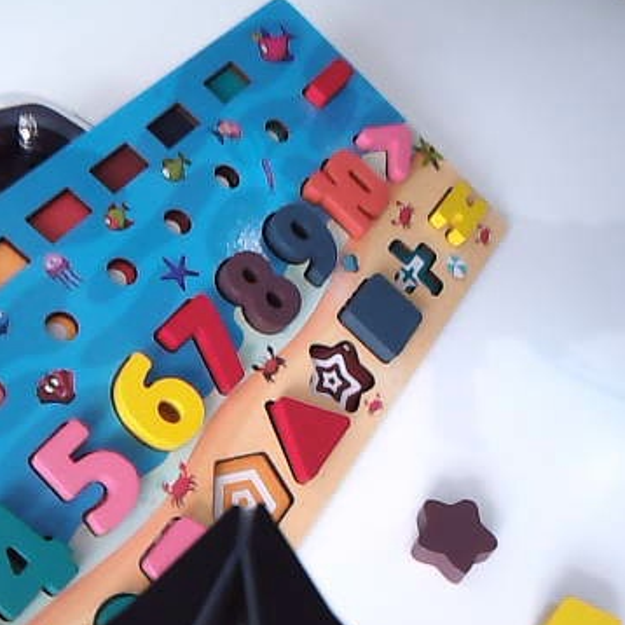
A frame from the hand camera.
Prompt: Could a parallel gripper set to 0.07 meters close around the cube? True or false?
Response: True

